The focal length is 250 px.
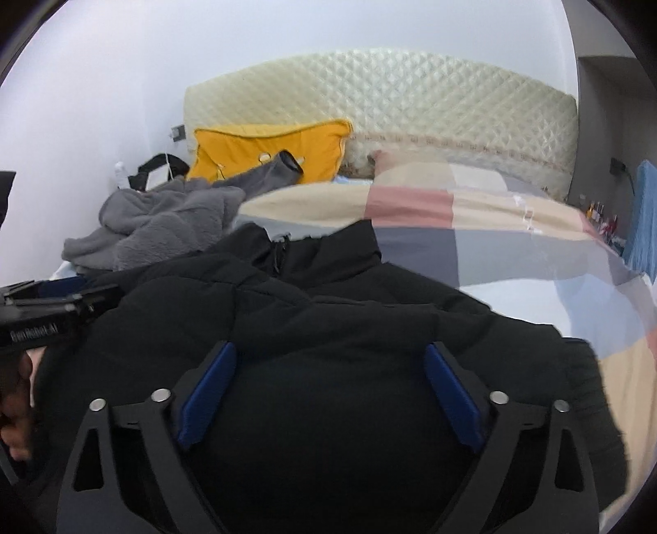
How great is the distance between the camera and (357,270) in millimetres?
268

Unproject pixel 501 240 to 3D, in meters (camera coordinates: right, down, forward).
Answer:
(0.323, -0.061, 0.380)

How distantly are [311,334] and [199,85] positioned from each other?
123.0cm

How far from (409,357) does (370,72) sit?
0.925 meters

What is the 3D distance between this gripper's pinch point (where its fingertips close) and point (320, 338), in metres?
0.009

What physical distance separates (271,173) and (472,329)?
655 millimetres

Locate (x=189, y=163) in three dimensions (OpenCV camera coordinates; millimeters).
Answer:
(-747, -602, 1138)

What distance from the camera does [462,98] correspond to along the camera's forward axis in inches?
24.27

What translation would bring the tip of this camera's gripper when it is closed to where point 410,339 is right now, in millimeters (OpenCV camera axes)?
(46, 0, 3)

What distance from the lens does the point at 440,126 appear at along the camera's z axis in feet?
2.290

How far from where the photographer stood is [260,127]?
2.612 feet

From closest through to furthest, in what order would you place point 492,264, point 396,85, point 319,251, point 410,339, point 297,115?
1. point 410,339
2. point 319,251
3. point 492,264
4. point 396,85
5. point 297,115

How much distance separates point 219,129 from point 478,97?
3.184ft

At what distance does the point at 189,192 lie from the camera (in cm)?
60.8

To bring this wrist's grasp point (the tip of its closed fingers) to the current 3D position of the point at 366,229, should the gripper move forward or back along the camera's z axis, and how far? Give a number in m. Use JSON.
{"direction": "forward", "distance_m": 0.190}

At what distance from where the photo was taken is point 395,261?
0.378 meters

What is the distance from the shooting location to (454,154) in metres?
0.725

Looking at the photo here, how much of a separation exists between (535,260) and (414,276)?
11.15 inches

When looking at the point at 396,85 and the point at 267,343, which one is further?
the point at 396,85

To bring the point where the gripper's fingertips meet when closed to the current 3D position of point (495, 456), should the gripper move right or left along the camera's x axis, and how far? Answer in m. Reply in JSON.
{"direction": "right", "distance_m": 0.044}

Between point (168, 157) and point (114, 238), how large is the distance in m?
0.914

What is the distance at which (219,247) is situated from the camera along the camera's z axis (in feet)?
1.021

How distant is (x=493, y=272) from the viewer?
0.323m

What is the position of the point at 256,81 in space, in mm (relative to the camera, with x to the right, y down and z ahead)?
(-271, -746, 748)

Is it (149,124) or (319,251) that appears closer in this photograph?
(319,251)

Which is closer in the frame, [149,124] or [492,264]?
[492,264]

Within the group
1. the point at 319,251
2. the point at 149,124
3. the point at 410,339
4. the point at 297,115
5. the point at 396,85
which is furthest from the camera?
the point at 149,124
